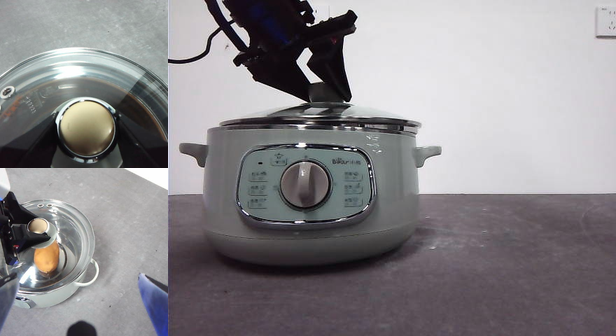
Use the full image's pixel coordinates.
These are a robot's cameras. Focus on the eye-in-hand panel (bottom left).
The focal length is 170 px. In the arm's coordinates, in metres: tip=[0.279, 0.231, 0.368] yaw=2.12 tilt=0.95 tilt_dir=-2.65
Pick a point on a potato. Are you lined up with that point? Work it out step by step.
Potato: at (46, 257)
Where the gripper would land, going straight down: (64, 331)
Offset right in the picture ~ -0.055 m
Offset up in the picture ~ 0.145 m
Picture right, in the arm's axes = (cos(yaw), sin(yaw)) = (cos(2.12), sin(2.12)) = (-0.522, 0.853)
Picture up, in the arm's axes = (-sin(yaw), cos(yaw)) = (-0.853, -0.522)
Move = offset right * picture right + offset up * picture up = -0.055 * (-0.522, 0.853) + 0.145 * (-0.853, -0.522) = (-0.095, -0.123) m
Goal = tip + move = (0.279, 0.231) + (-0.095, -0.123) = (0.184, 0.108) m
Length of the move = sqrt((-0.095)**2 + (-0.123)**2) = 0.155 m
Lined up (within 0.02 m)? 0.155 >= 0.02, so no
